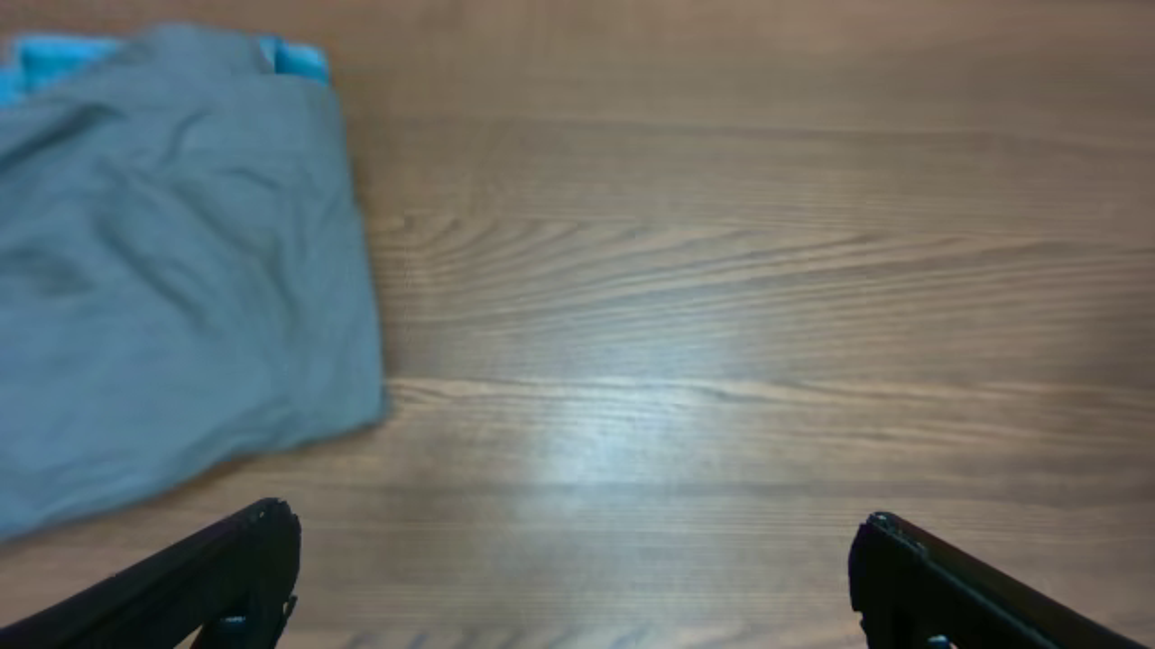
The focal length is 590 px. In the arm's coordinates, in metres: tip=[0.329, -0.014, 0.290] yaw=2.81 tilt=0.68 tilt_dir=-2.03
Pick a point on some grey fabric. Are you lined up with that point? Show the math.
Grey fabric: at (190, 345)
Going straight down, the gripper lands at: (529, 475)
Error right in the image ≈ -0.182 m
Error up in the image ≈ 0.067 m
Image right, in the arm's axes = (cos(yaw), sin(yaw)) = (cos(2.81), sin(2.81)) = (-0.946, 0.326)
Image up, in the arm's axes = (-sin(yaw), cos(yaw)) = (-0.326, -0.946)
Move = error right × image right + error up × image up = -0.182 × (-0.946, 0.326) + 0.067 × (-0.326, -0.946) = (0.150, -0.123) m
Goal = tip + move = (0.329, -0.014) + (0.150, -0.123) = (0.479, -0.137) m
Length of the move = √(0.150² + (-0.123)²) = 0.194 m
Lined up (within 0.02 m)? 0.194 ≥ 0.02, so no
